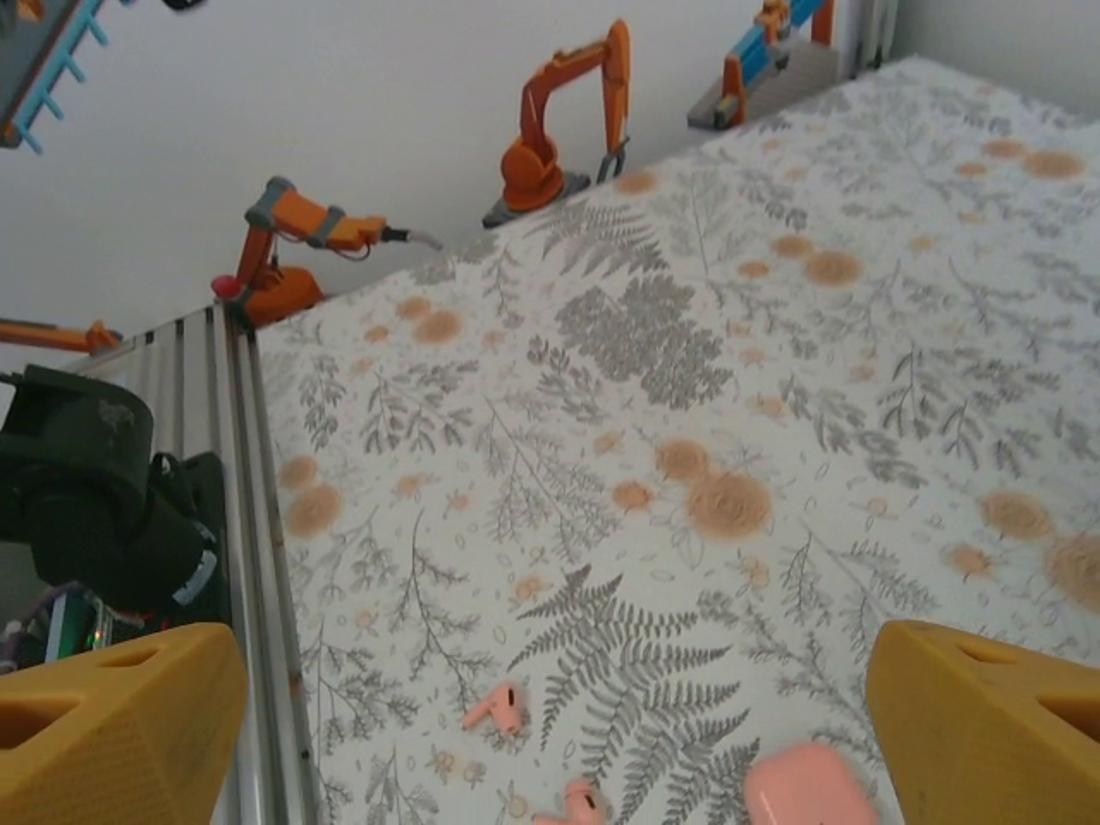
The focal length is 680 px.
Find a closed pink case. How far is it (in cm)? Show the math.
Pixel: (808, 793)
Endpoints: (745, 782), (860, 782)
Span in the image = 860 − 745 = 115 px
True span ≈ 4.5 cm
Depth = focal length × true span / span in the image = 680 × 4.5 / 115 = 26.6 cm
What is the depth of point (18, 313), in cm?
59.2
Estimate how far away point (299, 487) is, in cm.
46.7
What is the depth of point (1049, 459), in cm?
36.0
